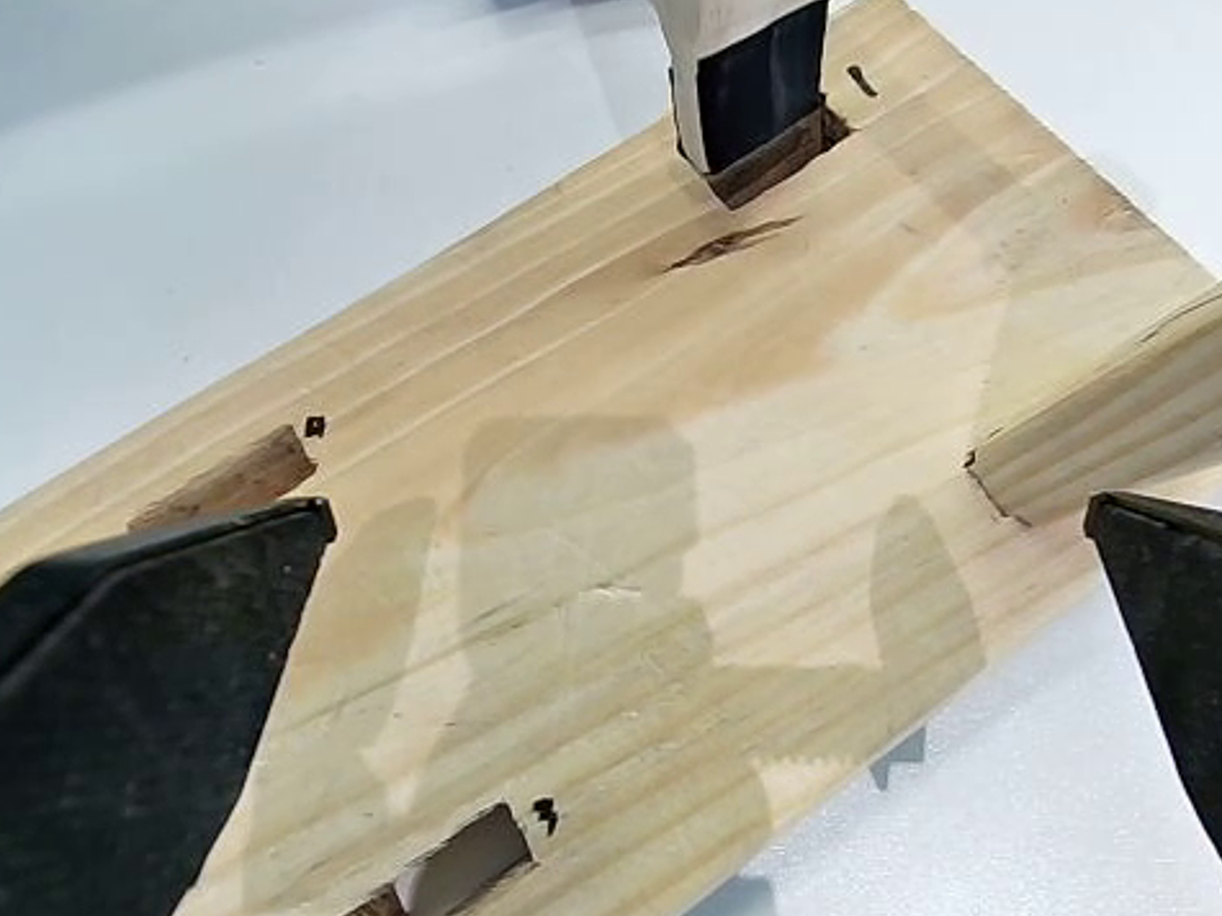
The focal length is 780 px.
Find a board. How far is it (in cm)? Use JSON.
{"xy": [670, 557], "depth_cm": 14.7}
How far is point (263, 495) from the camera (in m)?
0.160
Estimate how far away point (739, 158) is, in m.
0.170
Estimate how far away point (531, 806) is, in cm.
13.3
